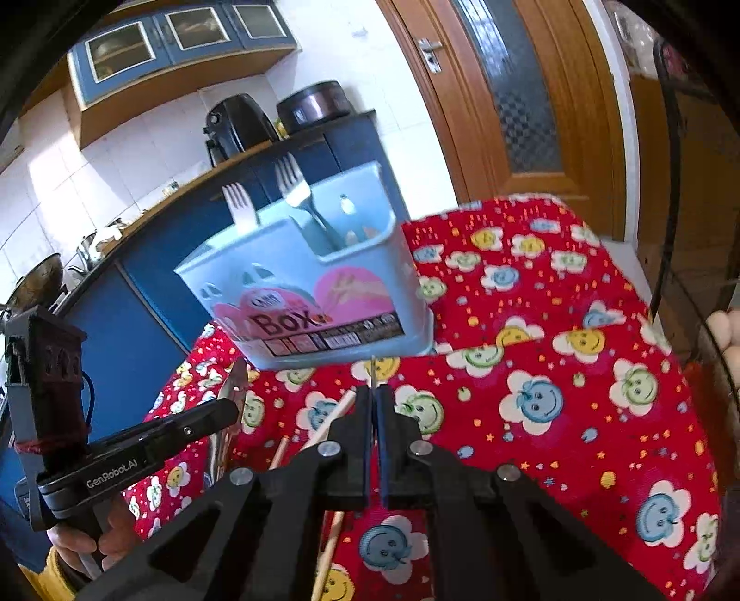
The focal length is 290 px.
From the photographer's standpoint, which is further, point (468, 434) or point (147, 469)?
point (468, 434)

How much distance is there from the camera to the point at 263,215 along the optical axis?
0.22 m

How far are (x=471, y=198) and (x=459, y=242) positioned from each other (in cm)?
111.6

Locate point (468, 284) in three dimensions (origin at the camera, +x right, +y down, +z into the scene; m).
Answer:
(0.095, -0.036, 0.264)

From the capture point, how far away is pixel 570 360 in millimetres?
147

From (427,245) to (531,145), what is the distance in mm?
1064

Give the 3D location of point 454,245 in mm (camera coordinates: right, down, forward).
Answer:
(99, -90, 319)

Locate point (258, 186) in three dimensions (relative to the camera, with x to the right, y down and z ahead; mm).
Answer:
(-332, -398, 725)

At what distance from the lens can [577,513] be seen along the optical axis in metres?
0.09

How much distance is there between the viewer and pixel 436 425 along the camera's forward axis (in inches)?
6.38

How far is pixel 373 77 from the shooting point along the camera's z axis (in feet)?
3.15

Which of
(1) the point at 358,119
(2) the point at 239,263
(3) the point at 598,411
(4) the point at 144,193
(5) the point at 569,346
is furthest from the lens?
(1) the point at 358,119

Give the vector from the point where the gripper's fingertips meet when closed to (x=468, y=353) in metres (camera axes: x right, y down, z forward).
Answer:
(0.065, -0.015, 0.055)

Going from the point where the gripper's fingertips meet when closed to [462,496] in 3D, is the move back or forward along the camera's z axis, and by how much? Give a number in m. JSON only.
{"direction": "back", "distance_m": 0.067}

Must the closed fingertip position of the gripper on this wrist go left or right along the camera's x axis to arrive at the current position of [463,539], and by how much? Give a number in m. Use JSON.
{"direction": "right", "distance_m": 0.020}

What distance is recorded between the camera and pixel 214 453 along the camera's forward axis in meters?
0.15

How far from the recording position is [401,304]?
19.4 centimetres

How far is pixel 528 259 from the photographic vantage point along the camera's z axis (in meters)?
0.25

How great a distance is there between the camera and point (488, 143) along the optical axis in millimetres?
995

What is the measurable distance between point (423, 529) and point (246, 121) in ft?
3.89

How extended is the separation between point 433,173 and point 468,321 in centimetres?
126.1

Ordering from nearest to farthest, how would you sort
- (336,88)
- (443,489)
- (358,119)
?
(443,489), (336,88), (358,119)

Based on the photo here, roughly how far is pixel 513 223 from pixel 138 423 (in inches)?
33.10

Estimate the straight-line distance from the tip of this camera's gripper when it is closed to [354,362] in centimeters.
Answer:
9.8

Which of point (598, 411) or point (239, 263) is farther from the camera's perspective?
point (239, 263)

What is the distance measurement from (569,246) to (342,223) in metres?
0.23

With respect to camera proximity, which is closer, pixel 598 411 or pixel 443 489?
pixel 443 489
